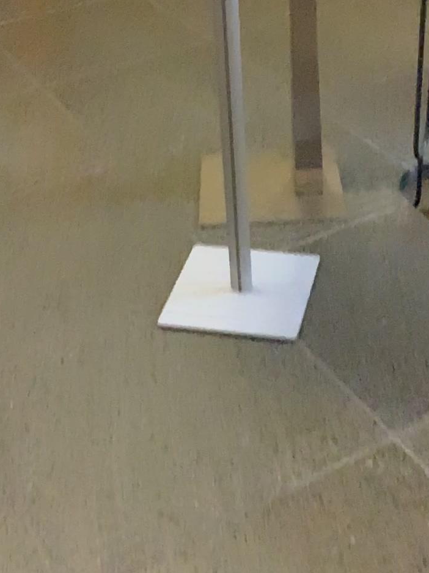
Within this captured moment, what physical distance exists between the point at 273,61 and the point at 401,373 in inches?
61.1

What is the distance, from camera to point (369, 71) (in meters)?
3.34

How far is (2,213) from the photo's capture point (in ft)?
8.95

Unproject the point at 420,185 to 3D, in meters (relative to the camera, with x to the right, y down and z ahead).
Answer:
(0.52, -0.25, 2.45)

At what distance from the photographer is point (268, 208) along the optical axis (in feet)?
8.52

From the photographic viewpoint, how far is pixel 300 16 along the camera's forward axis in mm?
2366

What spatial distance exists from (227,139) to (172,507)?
0.75m

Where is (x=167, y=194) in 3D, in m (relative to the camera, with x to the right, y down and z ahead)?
(-0.13, -0.26, 2.75)

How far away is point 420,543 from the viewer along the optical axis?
1726 millimetres

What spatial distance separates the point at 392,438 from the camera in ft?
6.34

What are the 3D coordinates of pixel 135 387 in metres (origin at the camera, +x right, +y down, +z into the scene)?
(-0.17, 0.22, 2.11)

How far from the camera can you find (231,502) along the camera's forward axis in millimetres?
1830

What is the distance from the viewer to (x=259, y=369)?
2127 millimetres

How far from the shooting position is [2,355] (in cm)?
222
